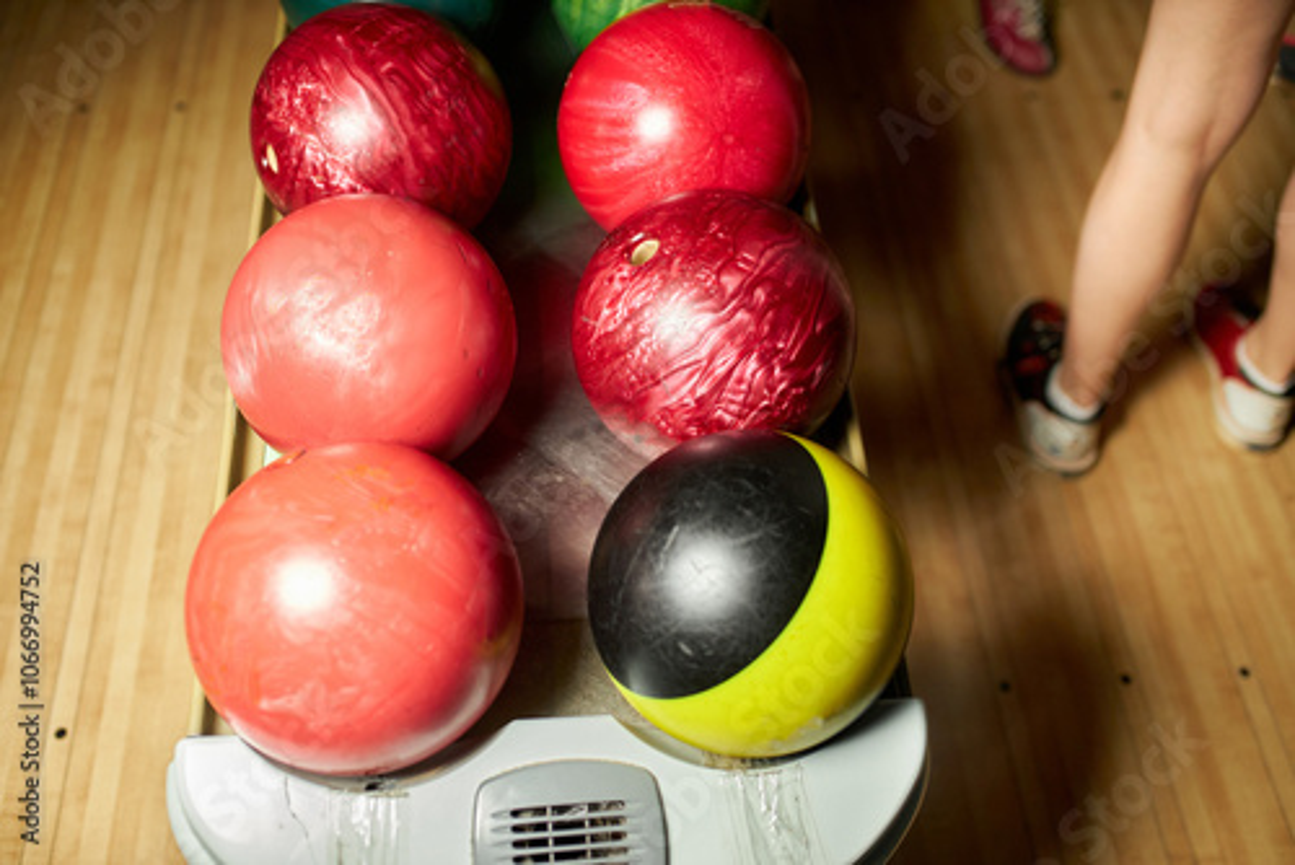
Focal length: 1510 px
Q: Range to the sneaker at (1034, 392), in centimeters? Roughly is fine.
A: 166 centimeters.
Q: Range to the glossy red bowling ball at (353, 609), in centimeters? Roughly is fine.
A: 99 centimeters.
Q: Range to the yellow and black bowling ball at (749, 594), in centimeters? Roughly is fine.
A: 100 centimeters.
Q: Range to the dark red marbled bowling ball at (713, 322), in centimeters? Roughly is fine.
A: 110 centimeters.
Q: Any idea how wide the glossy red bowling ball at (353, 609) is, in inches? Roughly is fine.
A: Close to 9 inches.
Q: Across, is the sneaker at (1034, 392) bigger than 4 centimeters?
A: yes
